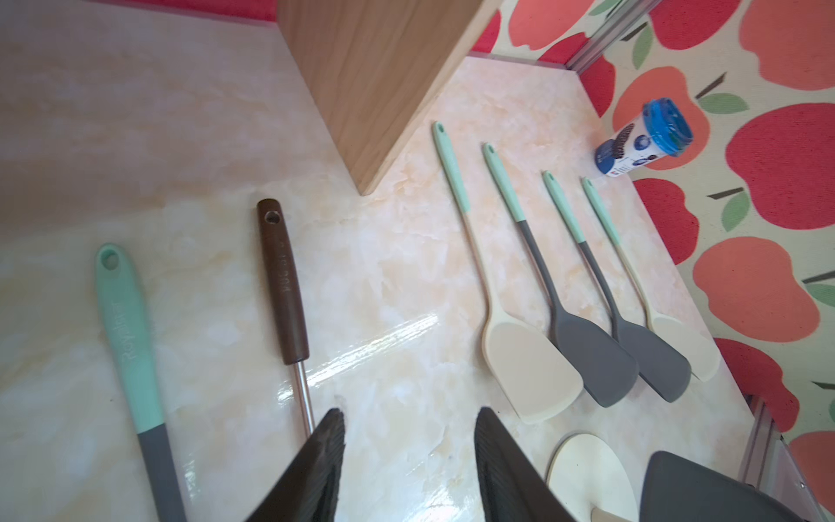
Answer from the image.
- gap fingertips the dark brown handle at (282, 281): 0.151 metres
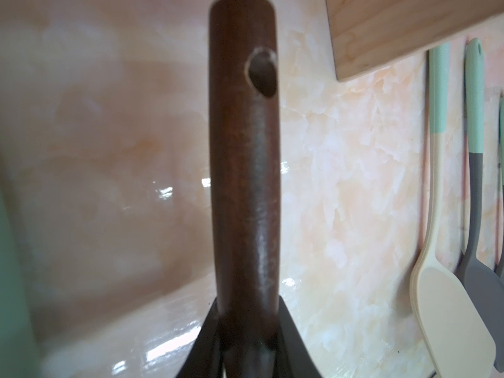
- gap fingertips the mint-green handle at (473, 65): 0.310 metres
